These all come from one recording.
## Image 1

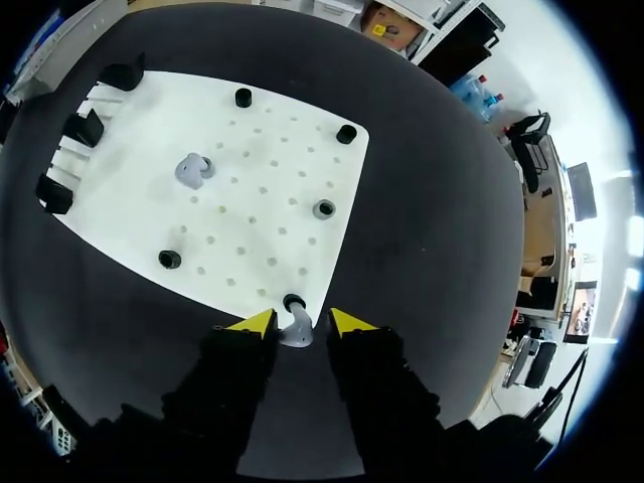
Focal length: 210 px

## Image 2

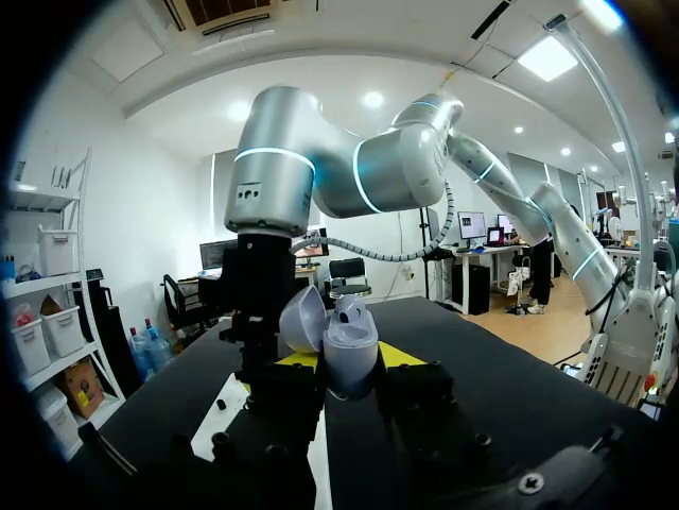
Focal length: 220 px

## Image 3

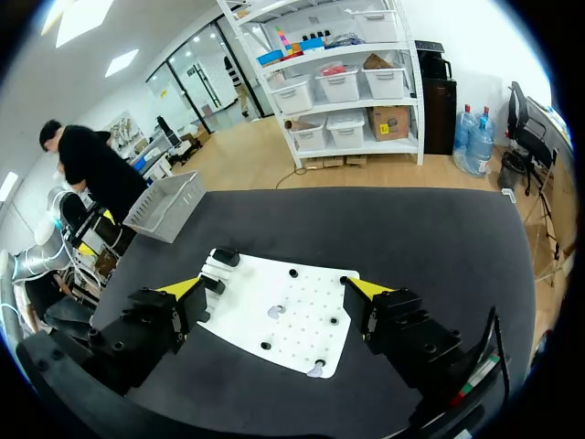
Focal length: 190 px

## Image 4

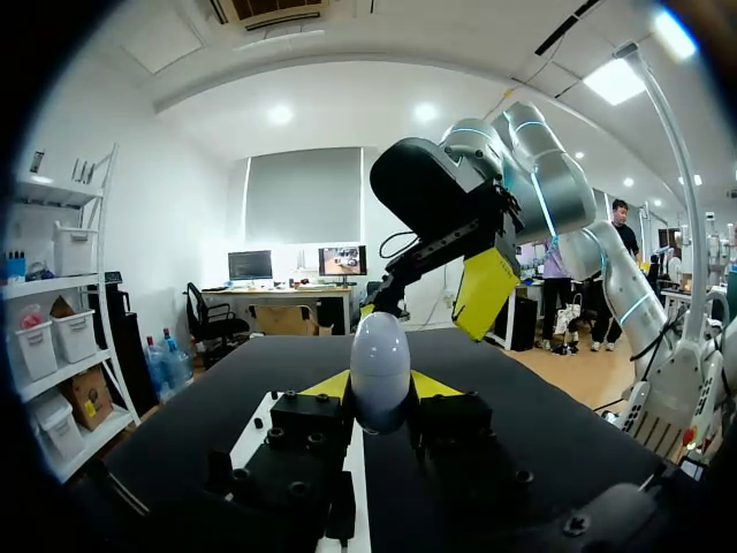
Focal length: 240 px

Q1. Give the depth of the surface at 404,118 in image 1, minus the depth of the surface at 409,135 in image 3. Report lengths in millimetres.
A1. -1169

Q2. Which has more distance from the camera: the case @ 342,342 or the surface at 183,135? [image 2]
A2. surface at 183,135

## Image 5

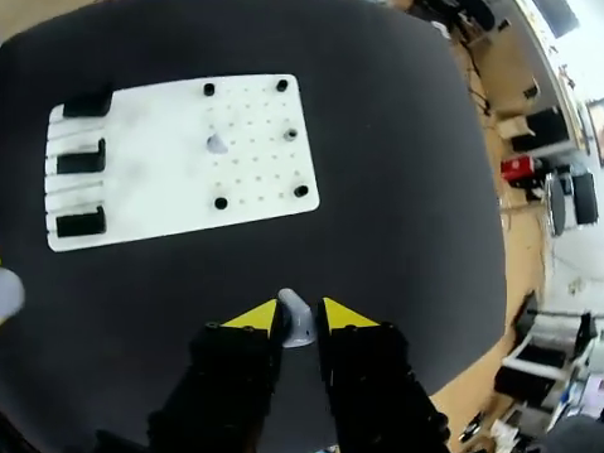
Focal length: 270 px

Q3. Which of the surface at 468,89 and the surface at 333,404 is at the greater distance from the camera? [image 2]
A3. surface at 468,89

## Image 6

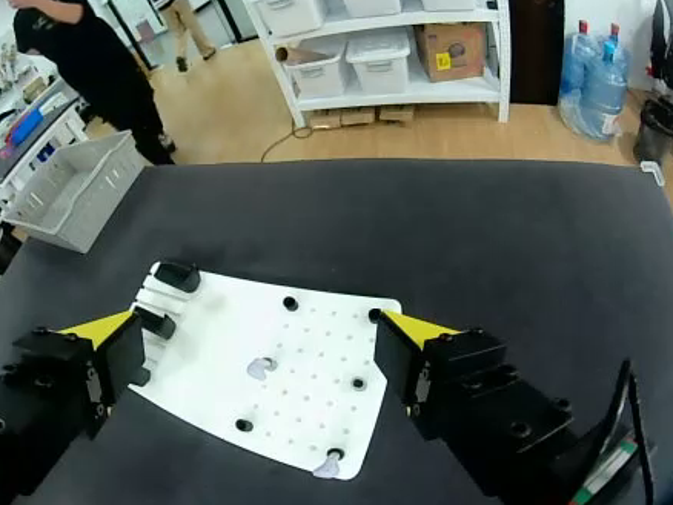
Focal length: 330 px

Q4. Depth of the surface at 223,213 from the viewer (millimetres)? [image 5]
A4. 246

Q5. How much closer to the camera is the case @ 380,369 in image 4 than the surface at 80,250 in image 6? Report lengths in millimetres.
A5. 321

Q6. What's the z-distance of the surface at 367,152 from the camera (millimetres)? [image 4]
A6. 2868

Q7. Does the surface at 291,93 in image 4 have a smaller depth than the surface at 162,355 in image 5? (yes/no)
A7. No

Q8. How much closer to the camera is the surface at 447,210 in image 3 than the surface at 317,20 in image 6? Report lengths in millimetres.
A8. 900

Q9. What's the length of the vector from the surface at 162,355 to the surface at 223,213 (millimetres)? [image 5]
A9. 163

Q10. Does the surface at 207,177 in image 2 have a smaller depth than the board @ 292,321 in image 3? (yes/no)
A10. No

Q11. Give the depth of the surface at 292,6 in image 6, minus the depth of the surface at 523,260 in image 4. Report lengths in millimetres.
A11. -1468

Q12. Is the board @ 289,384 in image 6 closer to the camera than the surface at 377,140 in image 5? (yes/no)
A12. Yes

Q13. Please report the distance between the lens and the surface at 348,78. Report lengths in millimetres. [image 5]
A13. 303

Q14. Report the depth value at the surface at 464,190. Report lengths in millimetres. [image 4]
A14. 169

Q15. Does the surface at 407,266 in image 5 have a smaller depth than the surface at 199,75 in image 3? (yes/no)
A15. Yes

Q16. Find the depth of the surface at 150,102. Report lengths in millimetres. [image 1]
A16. 111

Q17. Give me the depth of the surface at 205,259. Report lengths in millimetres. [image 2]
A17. 2518

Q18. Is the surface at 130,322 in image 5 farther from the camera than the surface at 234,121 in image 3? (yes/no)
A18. No

